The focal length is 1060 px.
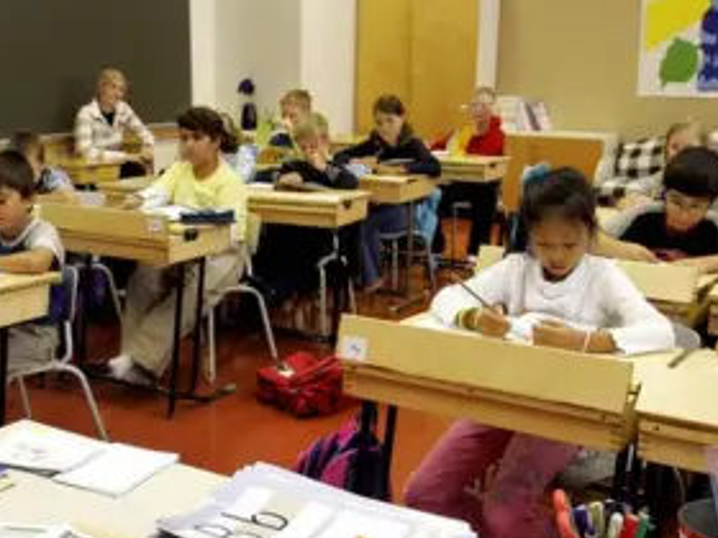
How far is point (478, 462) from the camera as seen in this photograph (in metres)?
2.62

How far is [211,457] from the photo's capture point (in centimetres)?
368

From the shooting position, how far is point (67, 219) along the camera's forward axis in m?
4.21

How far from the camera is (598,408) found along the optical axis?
2040 millimetres

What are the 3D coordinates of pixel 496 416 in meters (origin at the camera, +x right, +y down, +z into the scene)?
(0.27, 0.29, 2.15)

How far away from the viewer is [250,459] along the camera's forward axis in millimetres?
3707

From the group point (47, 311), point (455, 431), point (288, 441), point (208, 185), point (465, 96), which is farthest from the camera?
point (465, 96)

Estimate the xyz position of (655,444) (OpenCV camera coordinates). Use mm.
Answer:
(531, 323, 2015)

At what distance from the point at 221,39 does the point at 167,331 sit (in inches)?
193

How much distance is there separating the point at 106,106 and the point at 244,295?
232 cm

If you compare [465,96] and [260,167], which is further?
[465,96]

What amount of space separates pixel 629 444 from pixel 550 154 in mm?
7090

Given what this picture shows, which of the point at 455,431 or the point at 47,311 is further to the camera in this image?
the point at 47,311

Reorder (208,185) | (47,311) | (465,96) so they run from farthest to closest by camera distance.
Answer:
(465,96) → (208,185) → (47,311)

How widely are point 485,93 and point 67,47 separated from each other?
304 centimetres

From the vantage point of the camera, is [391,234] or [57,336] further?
[391,234]

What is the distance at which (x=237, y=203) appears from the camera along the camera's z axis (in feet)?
15.3

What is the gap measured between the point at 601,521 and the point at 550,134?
8.06 meters

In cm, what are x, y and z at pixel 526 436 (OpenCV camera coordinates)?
(39, 39, 254)

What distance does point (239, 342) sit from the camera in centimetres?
532

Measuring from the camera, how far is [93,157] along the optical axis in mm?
6965

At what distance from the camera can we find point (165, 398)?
4.38 metres

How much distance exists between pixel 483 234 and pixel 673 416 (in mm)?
5346
